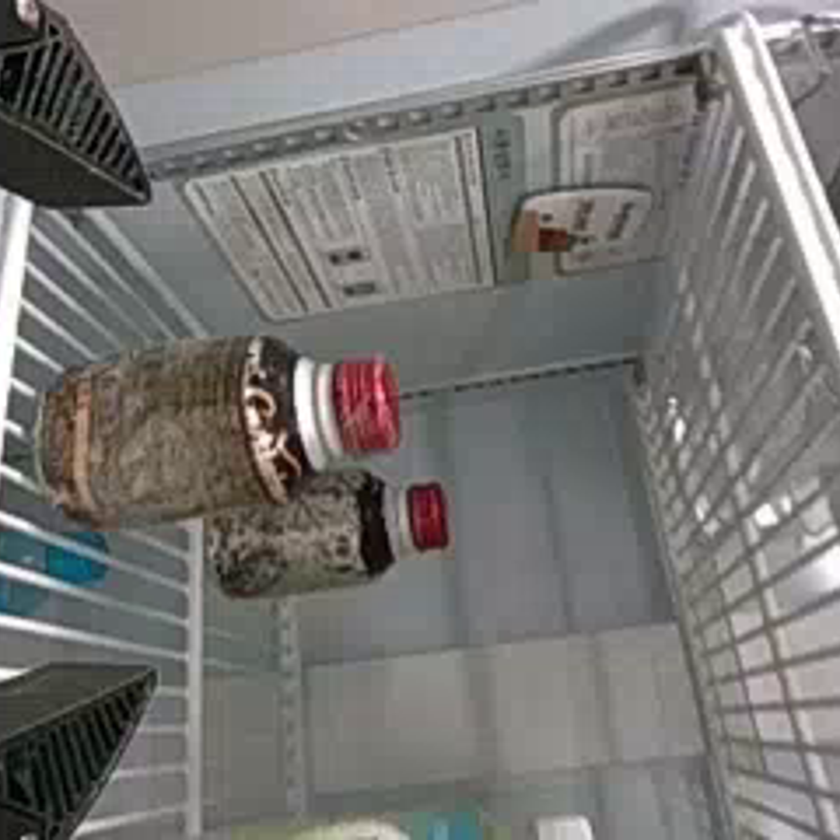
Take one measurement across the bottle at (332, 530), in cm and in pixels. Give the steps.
Actual size ≈ 12.8 cm
Opposite edges: (207, 551), (445, 512)
Apparent size = √((445 − 207)² + (551 − 512)²) = 241 px
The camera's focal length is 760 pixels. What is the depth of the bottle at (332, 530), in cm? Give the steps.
Depth = focal length × actual size ÷ apparent size = 760 × 12.8 ÷ 241 = 40.4 cm
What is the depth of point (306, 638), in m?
0.55
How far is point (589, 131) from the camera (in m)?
0.35
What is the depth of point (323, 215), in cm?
38.5
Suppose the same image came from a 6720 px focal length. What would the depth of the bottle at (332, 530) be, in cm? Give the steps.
Depth = focal length × actual size ÷ apparent size = 6720 × 12.8 ÷ 241 = 356.9 cm
